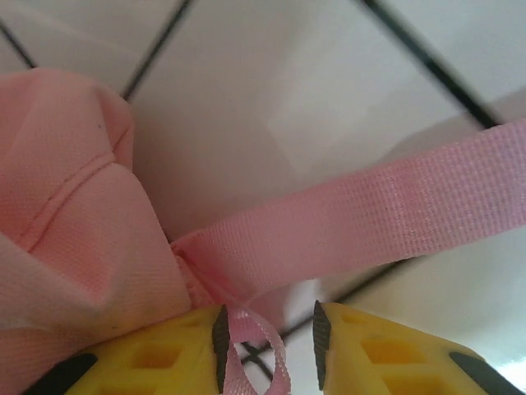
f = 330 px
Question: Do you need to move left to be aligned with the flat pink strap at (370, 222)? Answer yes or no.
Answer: No

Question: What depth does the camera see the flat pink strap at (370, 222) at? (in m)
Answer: It's roughly 0.085 meters from the lens.

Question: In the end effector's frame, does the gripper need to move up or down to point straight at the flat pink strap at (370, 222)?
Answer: Move the gripper up.

